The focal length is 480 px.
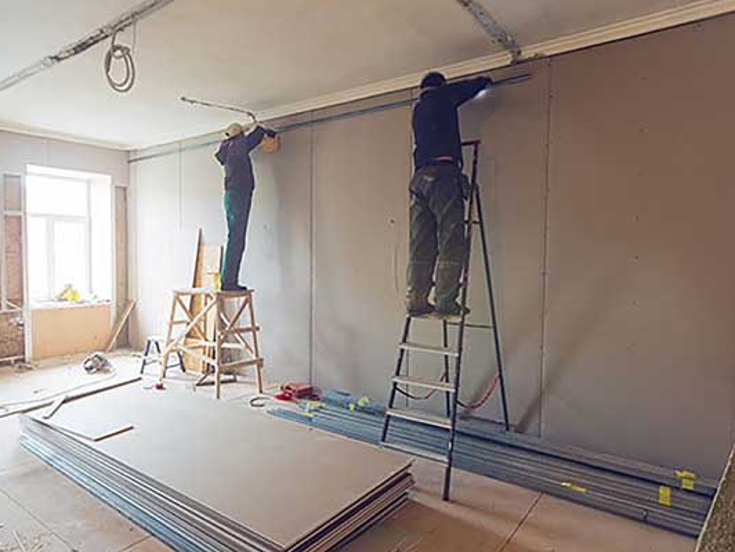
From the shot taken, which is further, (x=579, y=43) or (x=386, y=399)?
(x=386, y=399)

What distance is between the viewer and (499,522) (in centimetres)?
257

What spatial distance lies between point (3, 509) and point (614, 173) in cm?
396

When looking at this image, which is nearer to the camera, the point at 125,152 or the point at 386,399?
the point at 386,399

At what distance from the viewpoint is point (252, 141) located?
14.9ft

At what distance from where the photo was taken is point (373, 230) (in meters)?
4.11

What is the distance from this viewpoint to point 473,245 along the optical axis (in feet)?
11.8

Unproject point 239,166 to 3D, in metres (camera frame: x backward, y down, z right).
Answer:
(-4.54, -1.04, -1.22)

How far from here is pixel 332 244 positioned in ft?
14.4

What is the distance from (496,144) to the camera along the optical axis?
349 centimetres

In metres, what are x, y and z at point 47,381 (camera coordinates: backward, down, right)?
(-4.81, 1.10, -3.34)

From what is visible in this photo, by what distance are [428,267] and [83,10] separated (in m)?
2.58

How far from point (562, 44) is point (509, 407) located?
242 centimetres

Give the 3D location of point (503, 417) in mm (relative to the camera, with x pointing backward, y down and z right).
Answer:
(-3490, 991, 947)

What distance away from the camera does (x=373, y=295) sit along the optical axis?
4133 millimetres

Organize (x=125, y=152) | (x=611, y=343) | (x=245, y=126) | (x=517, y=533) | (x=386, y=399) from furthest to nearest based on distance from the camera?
(x=125, y=152) > (x=245, y=126) > (x=386, y=399) > (x=611, y=343) > (x=517, y=533)

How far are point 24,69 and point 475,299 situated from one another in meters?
3.82

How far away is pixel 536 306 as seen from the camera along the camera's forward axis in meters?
3.37

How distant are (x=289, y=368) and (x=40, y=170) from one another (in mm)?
3907

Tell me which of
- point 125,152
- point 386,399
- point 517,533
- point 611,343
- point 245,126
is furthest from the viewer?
point 125,152

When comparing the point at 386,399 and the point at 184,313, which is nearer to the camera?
the point at 386,399

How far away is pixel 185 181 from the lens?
5.58 m

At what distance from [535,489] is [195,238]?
430cm
